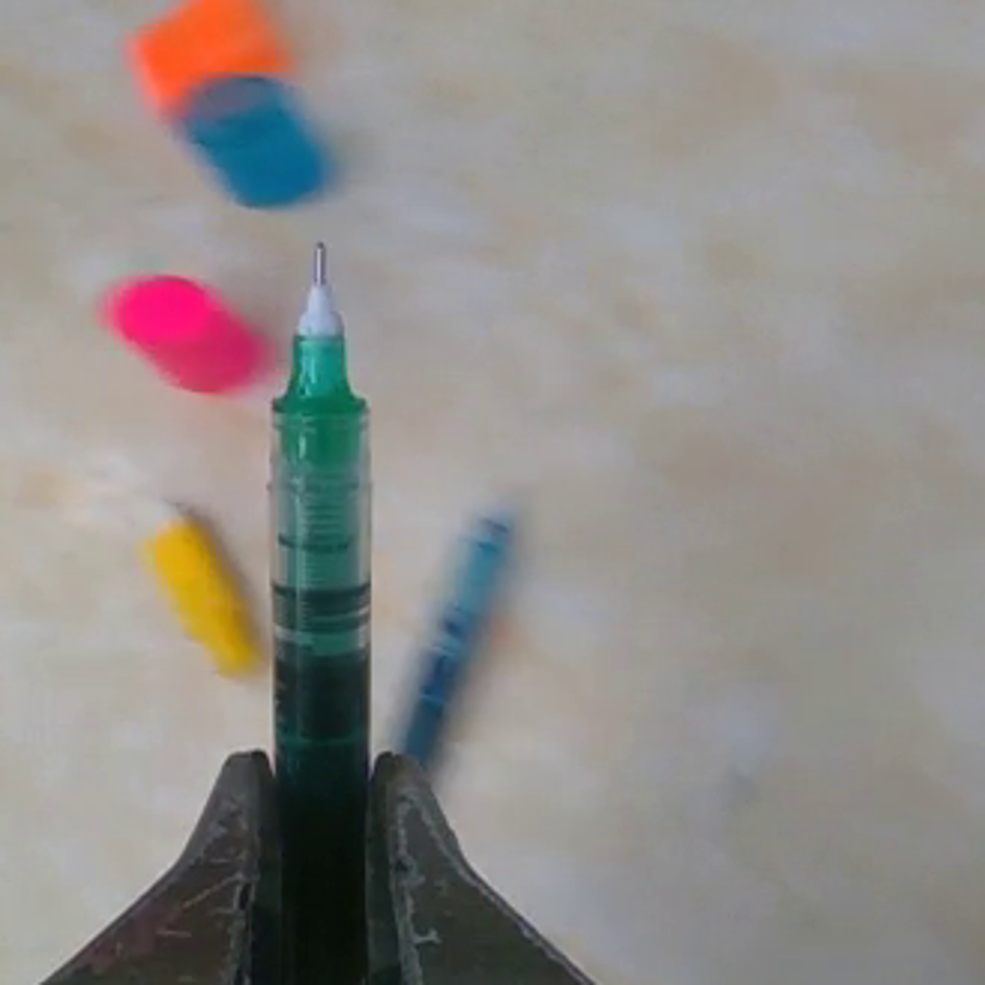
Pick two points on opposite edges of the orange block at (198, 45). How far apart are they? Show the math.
Physical span ≈ 3.3 cm
Opposite edges: (136, 67), (269, 21)
Span in the image = sqrt((269 - 136)^2 + (67 - 21)^2) = 141 px
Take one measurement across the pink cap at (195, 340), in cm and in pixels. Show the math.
Physical span ≈ 3.2 cm
Opposite edges: (130, 283), (242, 382)
Span in the image = sqrt((242 - 130)^2 + (382 - 283)^2) = 149 px
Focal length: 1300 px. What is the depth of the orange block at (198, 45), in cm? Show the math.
Depth = focal length * physical span / span in the image = 1300 * 3.3 / 141 = 30.4 cm
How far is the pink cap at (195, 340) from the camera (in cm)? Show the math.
Depth = focal length * physical span / span in the image = 1300 * 3.2 / 149 = 27.9 cm
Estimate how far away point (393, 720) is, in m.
0.27
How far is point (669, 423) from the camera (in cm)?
26.5
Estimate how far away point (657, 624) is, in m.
0.26
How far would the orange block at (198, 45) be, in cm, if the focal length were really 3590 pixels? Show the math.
Depth = focal length * physical span / span in the image = 3590 * 3.3 / 141 = 84.0 cm
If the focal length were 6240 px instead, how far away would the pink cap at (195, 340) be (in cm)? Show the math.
Depth = focal length * physical span / span in the image = 6240 * 3.2 / 149 = 134.0 cm
